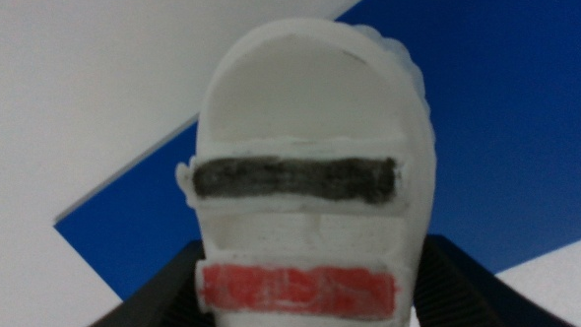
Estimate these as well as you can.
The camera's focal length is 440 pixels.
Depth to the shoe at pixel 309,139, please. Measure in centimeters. 8.9 cm
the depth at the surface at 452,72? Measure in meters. 0.137 m
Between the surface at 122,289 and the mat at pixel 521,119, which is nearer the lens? the mat at pixel 521,119
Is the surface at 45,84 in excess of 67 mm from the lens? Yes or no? yes
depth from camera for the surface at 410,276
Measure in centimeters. 9.4 cm
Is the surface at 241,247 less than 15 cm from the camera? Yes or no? yes
